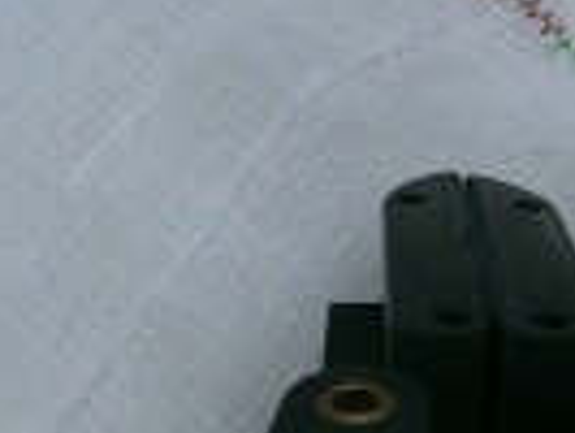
which is deeper point (421, 378) or point (226, 218)
Tell me briefly.

Of point (421, 378) and point (226, 218), the more remote from the camera is point (226, 218).

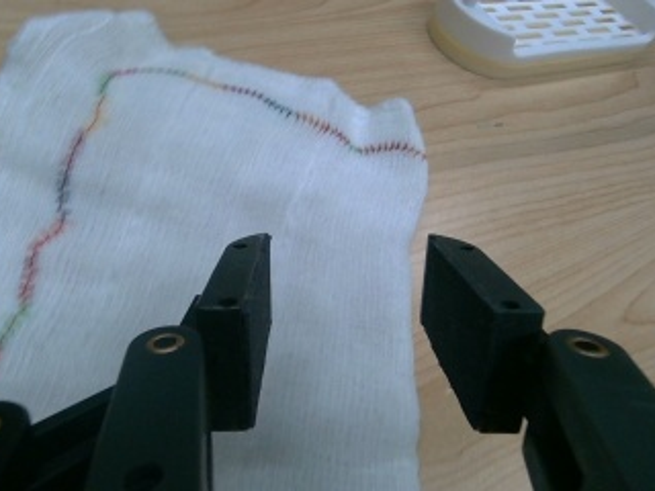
which is deeper point (379, 287) or point (15, 287)
Tell me briefly.

Of point (379, 287) and point (15, 287), the more remote from the camera is point (379, 287).

